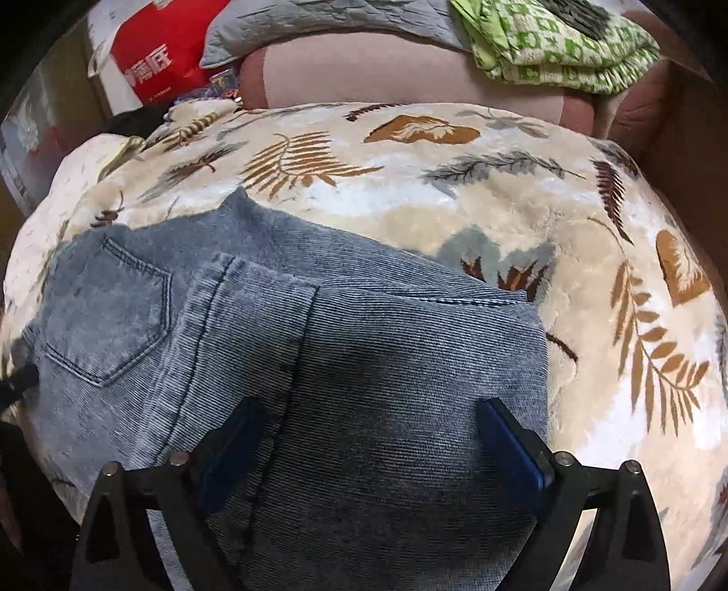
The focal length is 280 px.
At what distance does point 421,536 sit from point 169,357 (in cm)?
13.7

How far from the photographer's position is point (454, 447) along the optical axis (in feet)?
0.312

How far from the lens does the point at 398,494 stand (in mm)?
87

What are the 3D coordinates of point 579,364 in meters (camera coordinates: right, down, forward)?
(0.104, 0.023, 0.108)

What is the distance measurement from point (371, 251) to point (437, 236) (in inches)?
1.85

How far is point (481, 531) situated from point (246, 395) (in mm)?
108

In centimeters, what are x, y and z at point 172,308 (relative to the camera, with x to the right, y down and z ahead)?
(-11.0, -0.5, 12.9)

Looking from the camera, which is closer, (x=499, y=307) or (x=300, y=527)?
(x=300, y=527)

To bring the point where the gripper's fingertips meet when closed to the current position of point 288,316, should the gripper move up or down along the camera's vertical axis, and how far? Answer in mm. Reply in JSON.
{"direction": "up", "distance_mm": 37}

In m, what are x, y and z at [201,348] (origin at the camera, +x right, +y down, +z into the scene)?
(-0.077, 0.014, 0.113)

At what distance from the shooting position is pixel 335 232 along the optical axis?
0.151 m

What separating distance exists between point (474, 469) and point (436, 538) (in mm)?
31

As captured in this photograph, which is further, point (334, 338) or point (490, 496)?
point (334, 338)

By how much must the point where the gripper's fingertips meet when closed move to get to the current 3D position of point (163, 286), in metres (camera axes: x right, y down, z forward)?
(-0.127, -0.056, 0.008)

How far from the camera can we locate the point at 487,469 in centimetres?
8.9

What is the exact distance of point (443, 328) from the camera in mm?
118

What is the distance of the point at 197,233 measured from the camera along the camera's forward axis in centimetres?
15.7

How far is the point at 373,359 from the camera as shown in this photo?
113 millimetres

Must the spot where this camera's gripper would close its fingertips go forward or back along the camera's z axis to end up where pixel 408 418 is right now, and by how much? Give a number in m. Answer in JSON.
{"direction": "back", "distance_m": 0.028}

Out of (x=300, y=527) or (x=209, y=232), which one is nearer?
(x=300, y=527)

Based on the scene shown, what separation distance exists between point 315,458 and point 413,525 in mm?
45

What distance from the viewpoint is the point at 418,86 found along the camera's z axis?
1.262 ft

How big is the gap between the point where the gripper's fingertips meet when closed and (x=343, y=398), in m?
0.027

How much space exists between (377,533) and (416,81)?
1.990ft

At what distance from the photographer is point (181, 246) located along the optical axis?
0.152 meters
